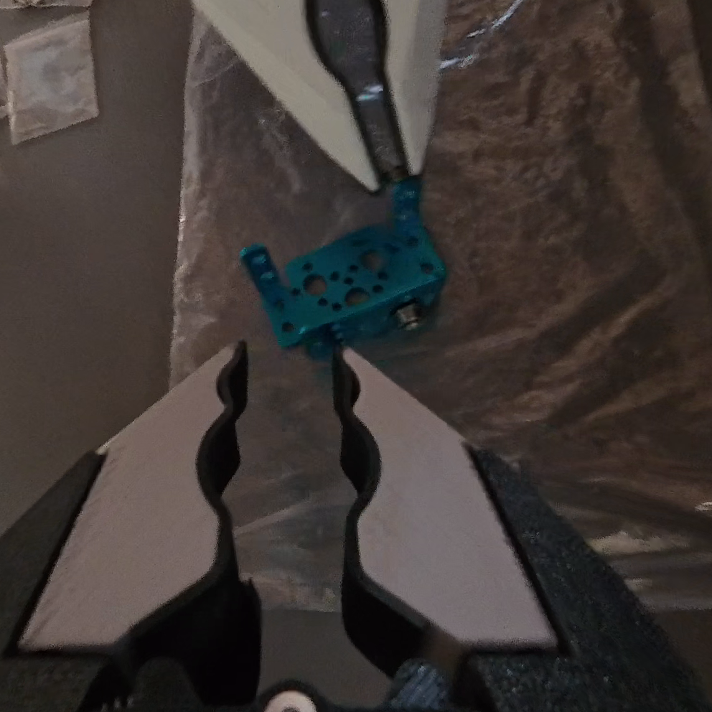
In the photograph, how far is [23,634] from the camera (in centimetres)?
5.6

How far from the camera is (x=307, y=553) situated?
0.14 metres

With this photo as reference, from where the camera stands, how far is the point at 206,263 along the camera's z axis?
17.9cm

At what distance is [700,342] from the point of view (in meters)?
0.16

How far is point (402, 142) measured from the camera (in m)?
0.14

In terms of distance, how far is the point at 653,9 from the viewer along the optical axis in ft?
0.64

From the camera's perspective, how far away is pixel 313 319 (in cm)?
15.0

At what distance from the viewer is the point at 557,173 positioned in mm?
178

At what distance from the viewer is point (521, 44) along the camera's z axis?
0.20 metres
